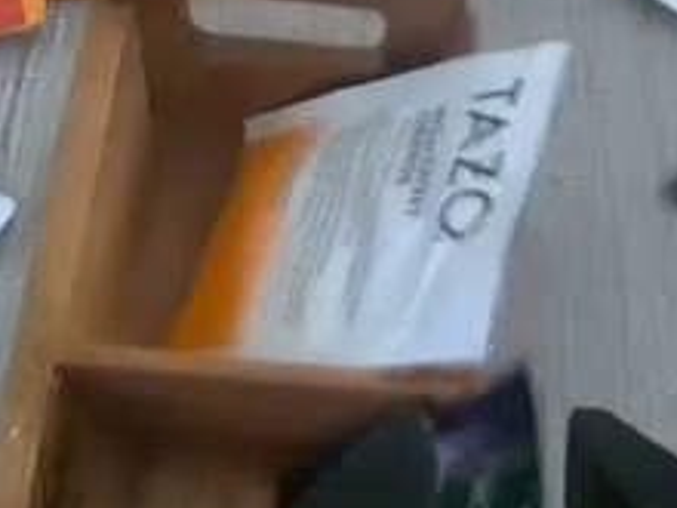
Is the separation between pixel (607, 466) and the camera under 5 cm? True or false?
False
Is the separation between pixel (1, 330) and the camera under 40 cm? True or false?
True
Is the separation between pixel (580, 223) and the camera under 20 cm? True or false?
False
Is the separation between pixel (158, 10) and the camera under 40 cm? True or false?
True
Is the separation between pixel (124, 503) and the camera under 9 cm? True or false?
False
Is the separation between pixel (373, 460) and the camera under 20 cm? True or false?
True
